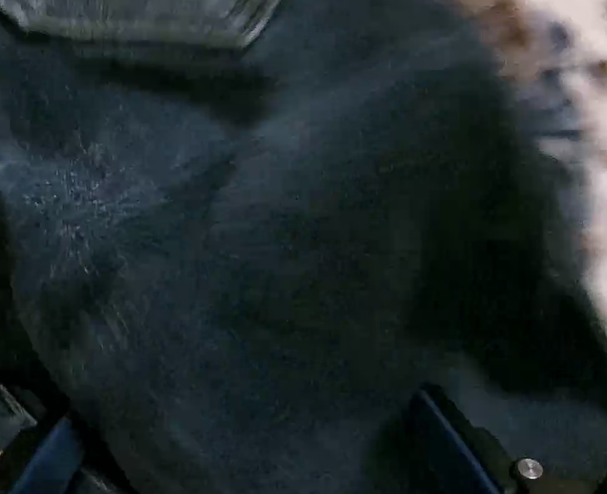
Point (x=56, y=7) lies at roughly 8.8 cm from the camera.
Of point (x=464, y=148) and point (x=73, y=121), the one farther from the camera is point (x=464, y=148).
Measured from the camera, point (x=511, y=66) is 13.5 cm away.
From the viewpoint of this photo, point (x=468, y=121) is 12.2 cm away.
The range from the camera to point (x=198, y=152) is 10.2 cm.
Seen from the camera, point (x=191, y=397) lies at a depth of 9.3 cm.
